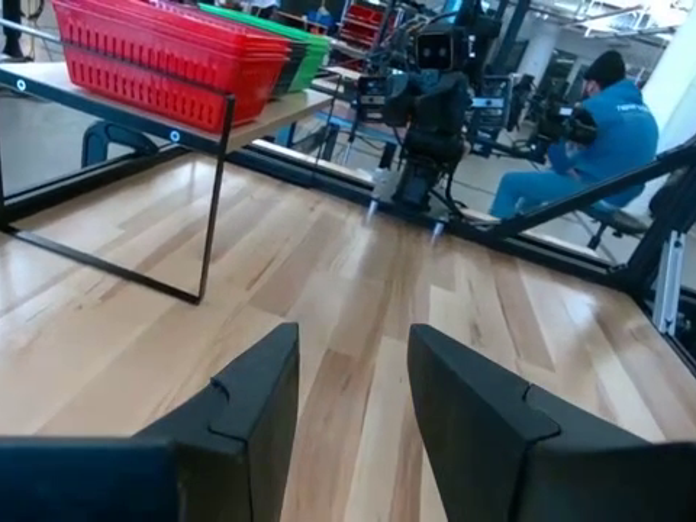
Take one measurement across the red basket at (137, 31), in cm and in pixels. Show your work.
Physical size ≈ 15.8 cm
Edges: (58, 22), (269, 94)
Apparent size = sqrt((269 - 58)^2 + (94 - 22)^2) = 223 px
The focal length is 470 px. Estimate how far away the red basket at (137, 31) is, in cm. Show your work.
Distance from the camera = focal length * physical size / apparent size = 470 * 15.8 / 223 = 33.3 cm
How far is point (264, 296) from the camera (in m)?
0.446
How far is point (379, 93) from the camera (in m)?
0.624
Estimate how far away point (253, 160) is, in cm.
77.8
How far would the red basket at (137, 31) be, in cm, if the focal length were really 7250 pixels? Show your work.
Distance from the camera = focal length * physical size / apparent size = 7250 * 15.8 / 223 = 513.7 cm
